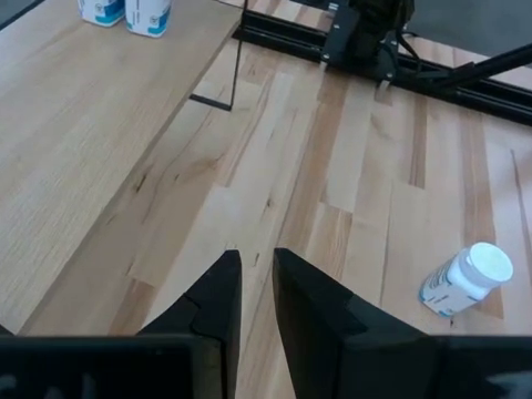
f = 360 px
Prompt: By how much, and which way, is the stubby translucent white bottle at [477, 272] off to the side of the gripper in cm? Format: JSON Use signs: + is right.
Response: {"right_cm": 21.9}

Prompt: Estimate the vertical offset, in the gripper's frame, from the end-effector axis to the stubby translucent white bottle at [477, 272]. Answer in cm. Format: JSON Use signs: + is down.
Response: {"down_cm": 11.3}

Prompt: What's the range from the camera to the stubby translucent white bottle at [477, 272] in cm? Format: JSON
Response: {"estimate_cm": 32.1}

